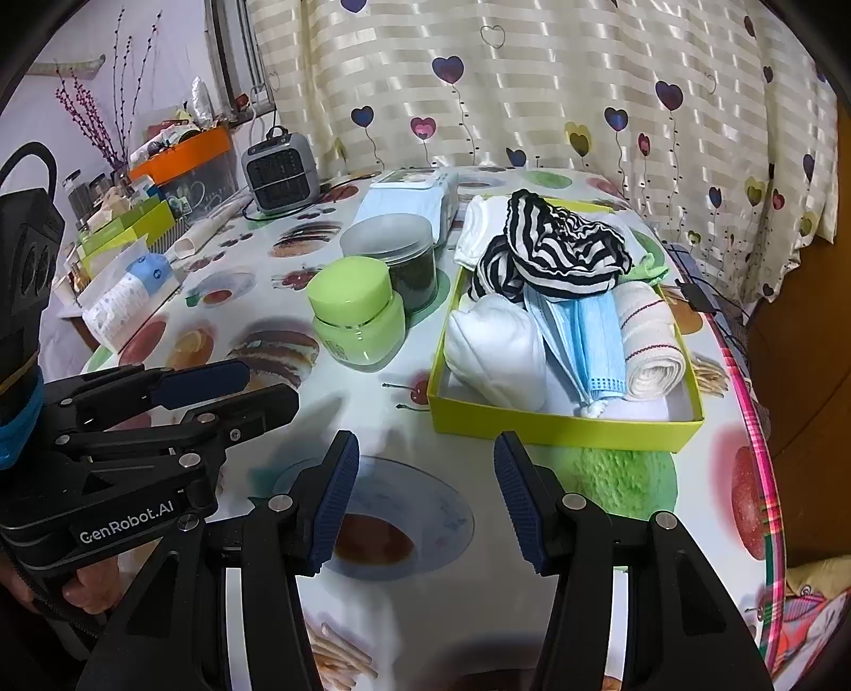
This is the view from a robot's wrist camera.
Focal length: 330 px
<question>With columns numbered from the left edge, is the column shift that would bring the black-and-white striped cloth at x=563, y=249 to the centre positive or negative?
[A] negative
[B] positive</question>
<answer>[A]</answer>
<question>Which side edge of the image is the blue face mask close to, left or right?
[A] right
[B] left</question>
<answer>[A]</answer>
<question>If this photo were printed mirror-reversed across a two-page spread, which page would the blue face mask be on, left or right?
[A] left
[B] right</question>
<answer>[A]</answer>
